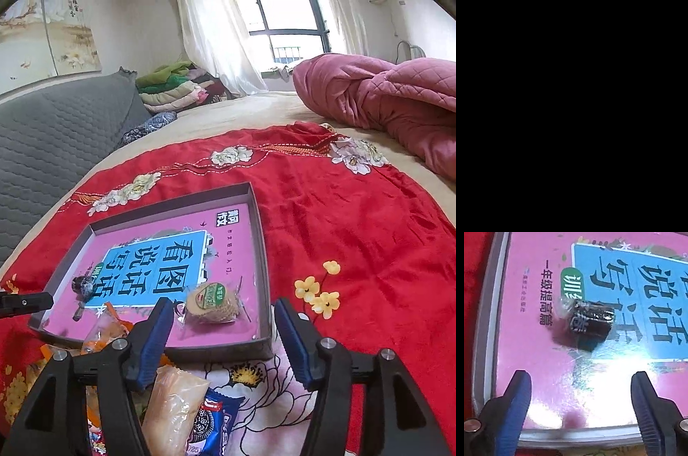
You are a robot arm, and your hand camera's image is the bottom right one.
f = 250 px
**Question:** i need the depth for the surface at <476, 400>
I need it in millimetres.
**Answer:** 128 mm

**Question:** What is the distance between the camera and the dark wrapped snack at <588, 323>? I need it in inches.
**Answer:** 6.6 in

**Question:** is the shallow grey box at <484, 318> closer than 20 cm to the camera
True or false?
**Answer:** true

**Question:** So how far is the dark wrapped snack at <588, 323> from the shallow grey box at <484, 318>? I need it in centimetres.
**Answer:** 6.9 cm

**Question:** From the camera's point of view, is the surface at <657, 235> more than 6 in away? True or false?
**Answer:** true

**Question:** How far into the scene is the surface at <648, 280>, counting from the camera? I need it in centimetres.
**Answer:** 22.7 cm

